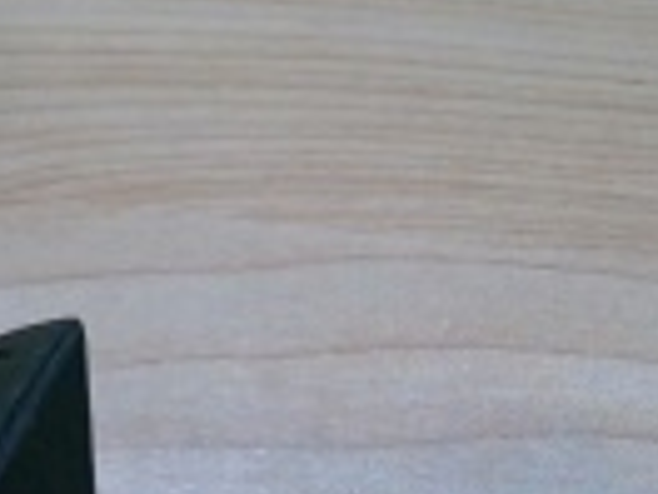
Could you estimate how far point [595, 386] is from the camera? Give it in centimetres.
15.1 centimetres
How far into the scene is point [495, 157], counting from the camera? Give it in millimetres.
178 millimetres
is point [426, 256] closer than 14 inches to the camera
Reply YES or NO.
YES
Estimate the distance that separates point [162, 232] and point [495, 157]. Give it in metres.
0.055 metres
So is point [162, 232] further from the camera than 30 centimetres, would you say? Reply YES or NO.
NO
